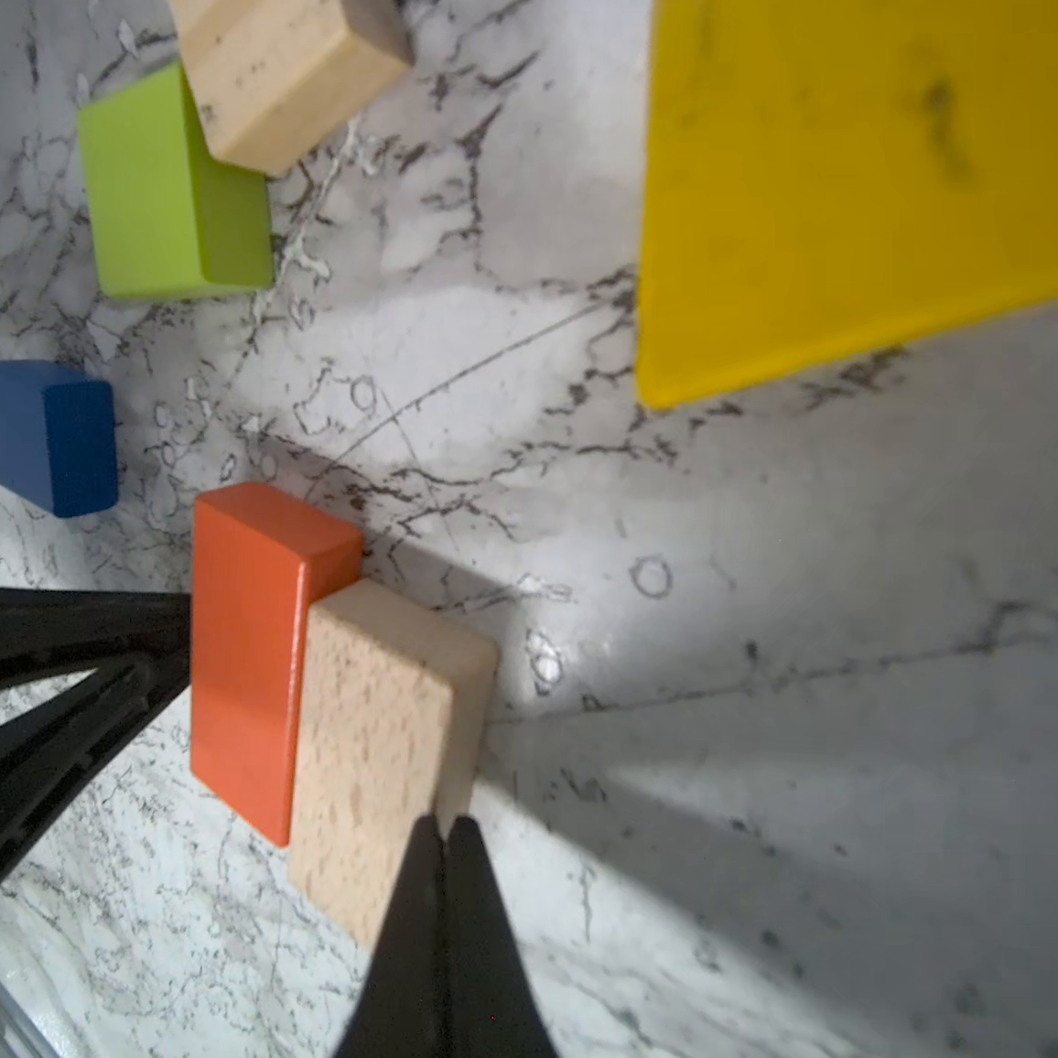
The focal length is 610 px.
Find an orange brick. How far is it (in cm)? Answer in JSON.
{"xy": [276, 555], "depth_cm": 10.1}
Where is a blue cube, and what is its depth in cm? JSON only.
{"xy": [50, 406], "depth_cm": 13.5}
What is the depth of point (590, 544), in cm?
8.7
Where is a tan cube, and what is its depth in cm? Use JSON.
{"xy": [398, 674], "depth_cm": 9.2}
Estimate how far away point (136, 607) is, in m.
0.126
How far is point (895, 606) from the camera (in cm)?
6.8
